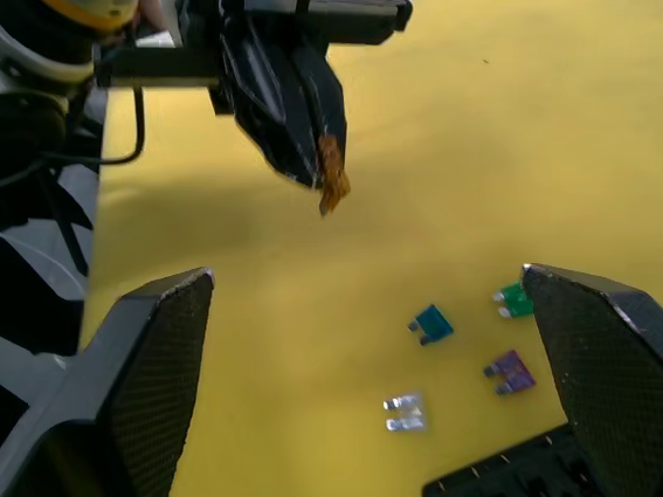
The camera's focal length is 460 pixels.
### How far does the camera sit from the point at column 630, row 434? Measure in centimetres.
about 7.0 centimeters

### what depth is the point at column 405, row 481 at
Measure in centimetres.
about 20.7 centimeters

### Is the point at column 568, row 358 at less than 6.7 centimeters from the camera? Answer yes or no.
no

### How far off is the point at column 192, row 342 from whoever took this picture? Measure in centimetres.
about 9.0 centimeters

